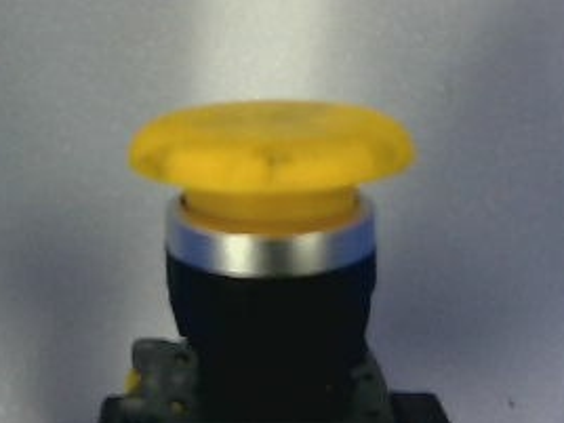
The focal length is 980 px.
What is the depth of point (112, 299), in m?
0.195
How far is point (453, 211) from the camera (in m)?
0.196
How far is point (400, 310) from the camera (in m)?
0.199
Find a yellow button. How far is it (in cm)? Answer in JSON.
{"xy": [259, 167], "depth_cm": 13.5}
